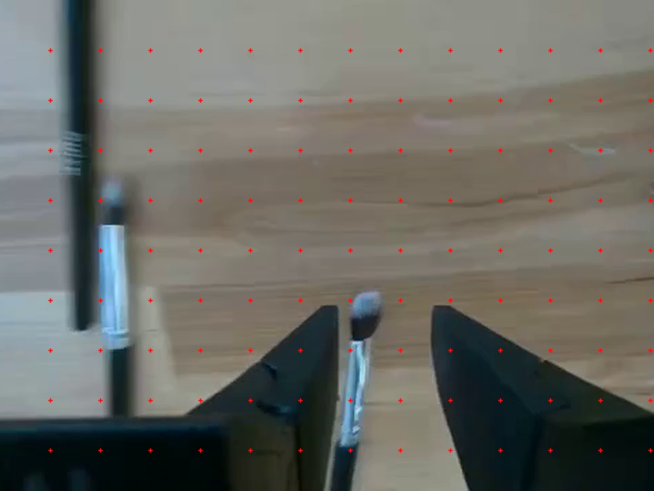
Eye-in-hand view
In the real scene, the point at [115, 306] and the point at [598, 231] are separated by 161 mm, point to point.
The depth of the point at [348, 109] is 136 mm.
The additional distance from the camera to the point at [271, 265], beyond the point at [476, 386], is 77 mm.
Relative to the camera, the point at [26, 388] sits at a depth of 150 mm.
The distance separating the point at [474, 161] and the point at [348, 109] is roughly 44 mm.
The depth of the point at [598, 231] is 146 mm.
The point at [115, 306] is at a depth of 139 mm.
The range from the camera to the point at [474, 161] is 139 mm.
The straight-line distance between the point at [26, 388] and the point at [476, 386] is 148 mm.
